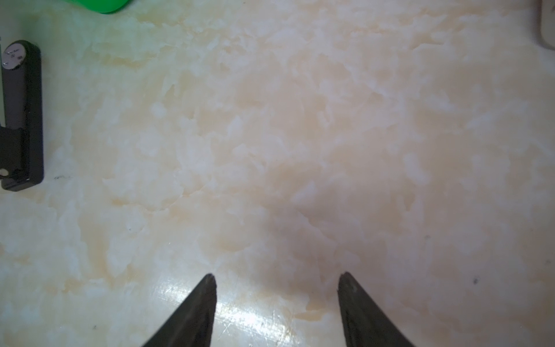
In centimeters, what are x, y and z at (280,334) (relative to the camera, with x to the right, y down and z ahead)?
(0.3, 11.0, 14.1)

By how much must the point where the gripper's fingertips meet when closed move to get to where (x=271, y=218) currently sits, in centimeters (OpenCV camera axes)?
(-0.2, -1.7, 6.2)

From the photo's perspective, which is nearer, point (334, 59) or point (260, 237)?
point (260, 237)

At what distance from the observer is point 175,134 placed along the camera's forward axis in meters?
0.178

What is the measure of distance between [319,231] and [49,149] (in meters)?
0.266

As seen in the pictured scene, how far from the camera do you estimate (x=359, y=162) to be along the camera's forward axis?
6.19 inches

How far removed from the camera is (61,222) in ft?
0.570

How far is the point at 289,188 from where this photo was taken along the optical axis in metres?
0.159

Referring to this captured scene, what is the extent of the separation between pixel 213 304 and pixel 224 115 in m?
0.138

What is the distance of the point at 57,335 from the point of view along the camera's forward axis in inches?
6.18

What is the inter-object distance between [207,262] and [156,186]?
7.6cm

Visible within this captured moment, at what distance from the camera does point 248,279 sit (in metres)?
0.150

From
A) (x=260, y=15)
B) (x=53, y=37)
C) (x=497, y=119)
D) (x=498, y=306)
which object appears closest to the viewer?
(x=498, y=306)

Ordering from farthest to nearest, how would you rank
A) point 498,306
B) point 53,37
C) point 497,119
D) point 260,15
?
point 53,37 → point 260,15 → point 497,119 → point 498,306

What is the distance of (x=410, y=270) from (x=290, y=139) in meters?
0.128

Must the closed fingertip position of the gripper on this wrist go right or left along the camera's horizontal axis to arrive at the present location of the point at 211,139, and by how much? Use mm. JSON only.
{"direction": "left", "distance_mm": 56}

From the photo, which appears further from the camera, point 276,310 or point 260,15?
point 260,15

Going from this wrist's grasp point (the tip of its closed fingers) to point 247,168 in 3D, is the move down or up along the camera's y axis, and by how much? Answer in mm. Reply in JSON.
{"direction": "up", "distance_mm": 55}

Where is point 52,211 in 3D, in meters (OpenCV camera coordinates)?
(-0.204, 0.032, 0.177)

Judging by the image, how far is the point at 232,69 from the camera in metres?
0.184

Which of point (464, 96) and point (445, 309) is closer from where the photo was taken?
point (445, 309)

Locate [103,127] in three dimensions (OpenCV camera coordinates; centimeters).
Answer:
(-16.7, -4.2, 18.7)

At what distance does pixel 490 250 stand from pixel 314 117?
156 millimetres

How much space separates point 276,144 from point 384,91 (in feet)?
0.333

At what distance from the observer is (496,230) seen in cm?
13.9

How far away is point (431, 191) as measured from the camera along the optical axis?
0.486 ft

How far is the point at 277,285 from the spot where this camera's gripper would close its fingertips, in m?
0.060
